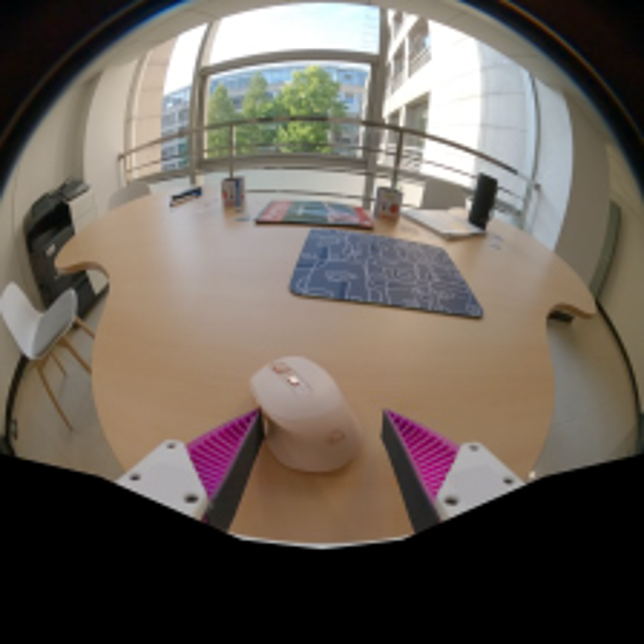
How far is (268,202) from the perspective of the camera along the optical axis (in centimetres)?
66.4

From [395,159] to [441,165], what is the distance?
458mm

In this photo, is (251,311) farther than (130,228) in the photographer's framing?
No

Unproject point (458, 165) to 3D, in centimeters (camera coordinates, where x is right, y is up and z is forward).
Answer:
(118.0, 135.1, 161.9)

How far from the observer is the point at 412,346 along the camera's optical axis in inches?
11.05

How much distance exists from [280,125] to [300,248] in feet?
5.987

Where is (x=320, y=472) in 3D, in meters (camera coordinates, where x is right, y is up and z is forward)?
(-0.001, -0.118, 0.170)

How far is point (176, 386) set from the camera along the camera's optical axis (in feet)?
0.706

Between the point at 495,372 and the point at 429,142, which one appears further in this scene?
the point at 429,142

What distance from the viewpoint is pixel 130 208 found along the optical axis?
31.25 inches

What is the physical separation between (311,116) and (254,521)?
2.156 meters

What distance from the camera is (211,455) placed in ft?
0.314

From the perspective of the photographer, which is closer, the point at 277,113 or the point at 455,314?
the point at 455,314

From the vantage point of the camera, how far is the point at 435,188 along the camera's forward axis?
1341 mm

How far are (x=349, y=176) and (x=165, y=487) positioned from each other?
2.118m

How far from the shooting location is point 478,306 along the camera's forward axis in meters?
0.351

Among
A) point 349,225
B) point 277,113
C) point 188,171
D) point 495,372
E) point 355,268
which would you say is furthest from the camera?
point 188,171

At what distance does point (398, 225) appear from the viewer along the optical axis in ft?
1.959

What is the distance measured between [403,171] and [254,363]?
2103 millimetres

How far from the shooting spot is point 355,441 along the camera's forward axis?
17.3 centimetres

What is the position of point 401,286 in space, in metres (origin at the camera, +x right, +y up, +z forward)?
(0.121, 0.054, 0.372)

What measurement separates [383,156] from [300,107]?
0.793 m

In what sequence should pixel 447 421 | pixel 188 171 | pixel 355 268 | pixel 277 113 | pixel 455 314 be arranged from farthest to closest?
pixel 188 171, pixel 277 113, pixel 355 268, pixel 455 314, pixel 447 421
